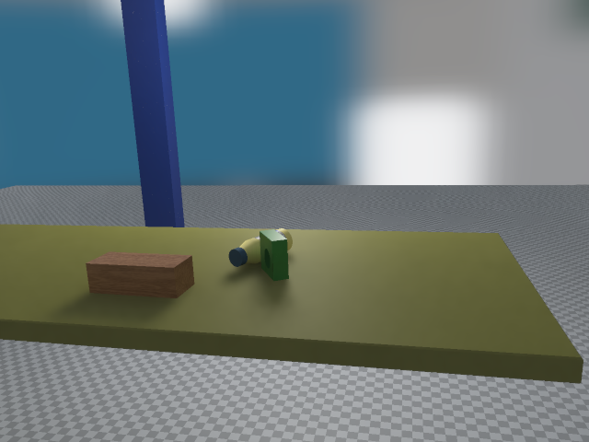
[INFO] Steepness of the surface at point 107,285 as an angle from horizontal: 90 deg
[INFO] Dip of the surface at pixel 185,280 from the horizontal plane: 90 deg
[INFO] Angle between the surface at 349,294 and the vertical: 90 deg
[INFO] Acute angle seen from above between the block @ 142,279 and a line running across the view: 14 deg
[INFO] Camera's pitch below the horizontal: 13 deg
